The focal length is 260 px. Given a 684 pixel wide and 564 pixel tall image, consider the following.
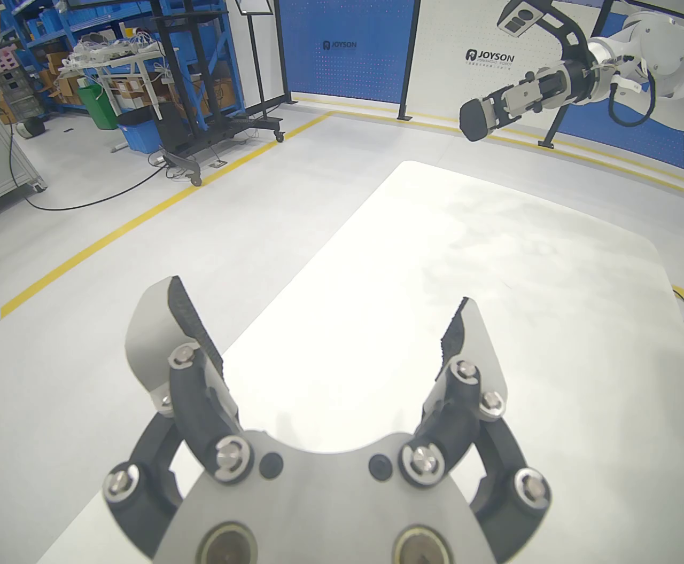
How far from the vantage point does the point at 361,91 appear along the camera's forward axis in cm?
277.8

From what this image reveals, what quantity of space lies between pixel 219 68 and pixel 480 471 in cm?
330.1

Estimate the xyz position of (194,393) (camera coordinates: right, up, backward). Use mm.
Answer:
(-37, -29, -69)

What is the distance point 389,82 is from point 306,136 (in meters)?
1.09

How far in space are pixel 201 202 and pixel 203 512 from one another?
194.3 centimetres

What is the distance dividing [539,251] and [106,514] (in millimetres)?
697

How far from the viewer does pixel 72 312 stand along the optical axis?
3.689 ft

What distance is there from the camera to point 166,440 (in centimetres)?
7.5

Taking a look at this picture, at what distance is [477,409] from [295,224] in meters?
1.52

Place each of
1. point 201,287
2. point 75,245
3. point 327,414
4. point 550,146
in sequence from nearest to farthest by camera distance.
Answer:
point 327,414 < point 201,287 < point 75,245 < point 550,146

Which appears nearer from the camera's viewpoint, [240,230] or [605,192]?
[240,230]

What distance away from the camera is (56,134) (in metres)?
2.94

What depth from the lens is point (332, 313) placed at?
357mm

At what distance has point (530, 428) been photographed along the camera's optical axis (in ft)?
0.87

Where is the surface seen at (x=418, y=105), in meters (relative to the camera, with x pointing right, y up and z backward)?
(0.973, 1.918, -2.628)

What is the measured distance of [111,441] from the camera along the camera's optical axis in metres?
0.78

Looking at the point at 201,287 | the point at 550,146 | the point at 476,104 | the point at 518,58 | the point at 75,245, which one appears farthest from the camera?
the point at 550,146

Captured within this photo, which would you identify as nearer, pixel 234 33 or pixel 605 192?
pixel 605 192

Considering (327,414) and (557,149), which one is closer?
(327,414)

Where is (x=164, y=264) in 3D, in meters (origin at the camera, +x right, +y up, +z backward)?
(-0.850, 0.117, -1.320)

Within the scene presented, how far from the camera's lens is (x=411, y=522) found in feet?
0.15

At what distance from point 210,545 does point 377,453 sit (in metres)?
0.04

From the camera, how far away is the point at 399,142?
7.657ft
